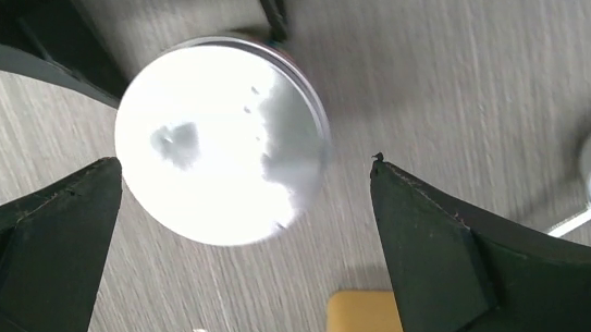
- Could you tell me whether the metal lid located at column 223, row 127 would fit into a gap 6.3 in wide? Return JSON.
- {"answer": true}
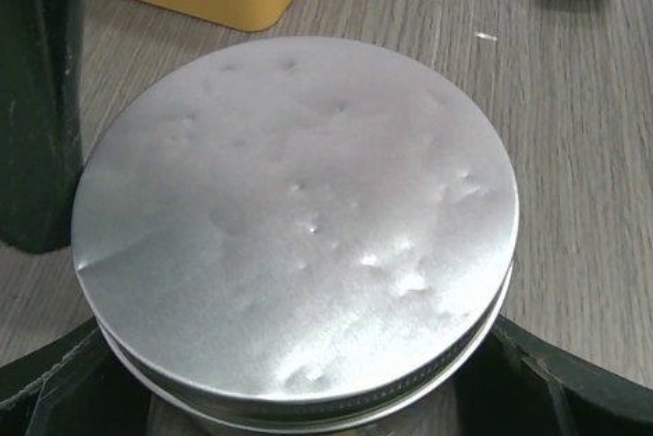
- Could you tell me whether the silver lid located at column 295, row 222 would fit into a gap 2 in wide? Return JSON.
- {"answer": false}
